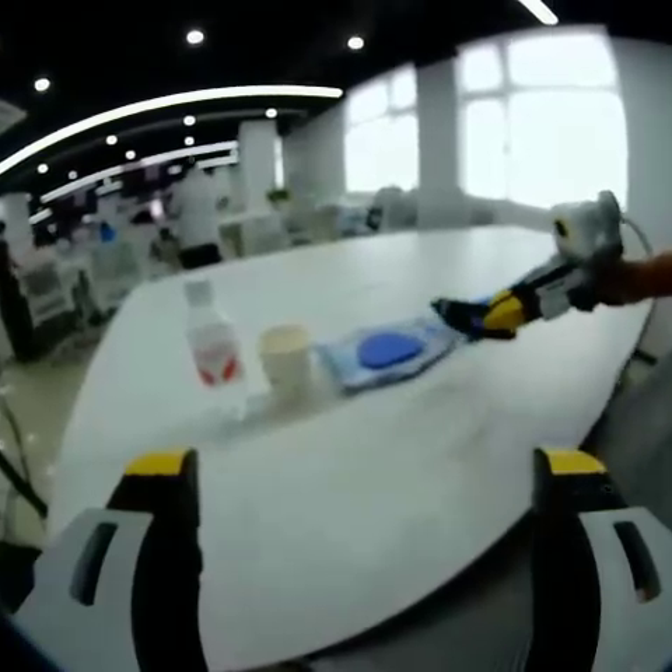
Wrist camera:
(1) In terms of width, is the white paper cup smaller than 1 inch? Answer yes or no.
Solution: No
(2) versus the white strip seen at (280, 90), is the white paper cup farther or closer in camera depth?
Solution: Closer
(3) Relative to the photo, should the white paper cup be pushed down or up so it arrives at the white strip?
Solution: Up
